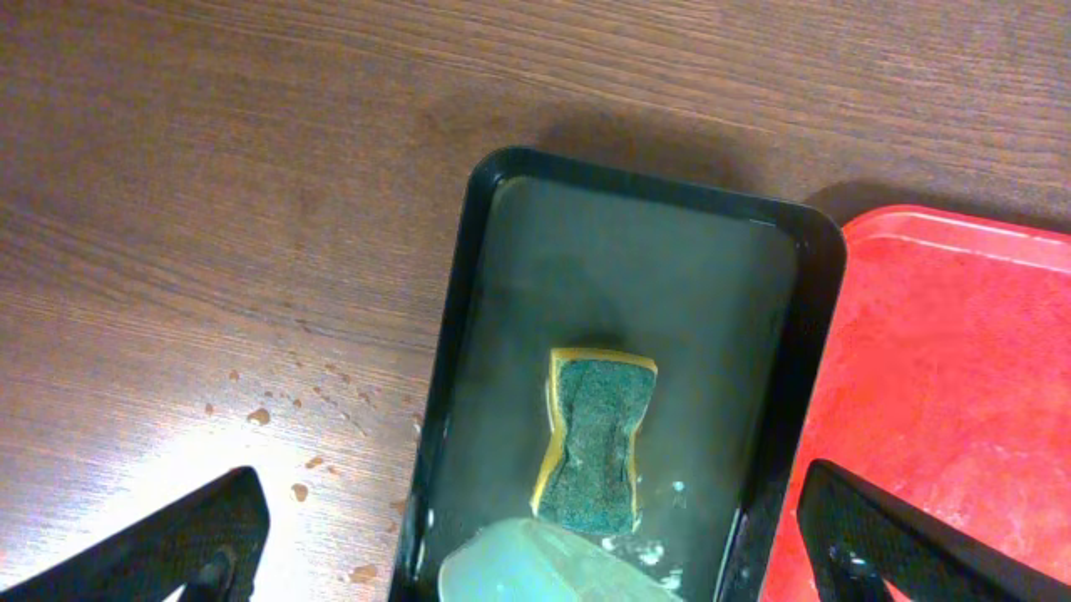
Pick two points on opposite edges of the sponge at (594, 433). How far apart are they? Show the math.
Actual size: about 9.8 cm
Edges: (582, 532), (605, 349)
Size in the image = sqrt((605 - 582)^2 + (532 - 349)^2) = 184 px
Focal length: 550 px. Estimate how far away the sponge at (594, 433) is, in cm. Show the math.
Distance = focal length * actual size / size in the image = 550 * 9.8 / 184 = 29.3 cm
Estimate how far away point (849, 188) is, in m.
0.30
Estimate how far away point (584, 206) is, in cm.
30.4
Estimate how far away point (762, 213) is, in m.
0.28
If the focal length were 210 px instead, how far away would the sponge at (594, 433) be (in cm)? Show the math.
Distance = focal length * actual size / size in the image = 210 * 9.8 / 184 = 11.2 cm
